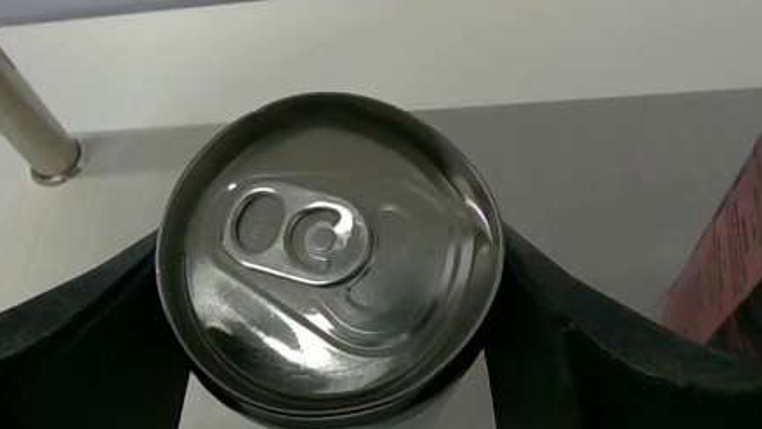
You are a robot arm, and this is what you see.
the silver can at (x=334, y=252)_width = 2.1 inches
